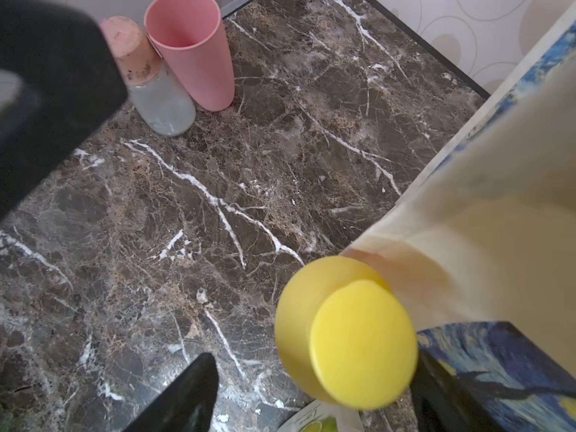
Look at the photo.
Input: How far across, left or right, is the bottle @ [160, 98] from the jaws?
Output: Left: 0.178 m.
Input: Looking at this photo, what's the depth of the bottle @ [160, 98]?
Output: 0.289 m.
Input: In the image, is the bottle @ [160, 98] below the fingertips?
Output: No.
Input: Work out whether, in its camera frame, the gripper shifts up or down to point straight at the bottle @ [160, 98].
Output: Up.
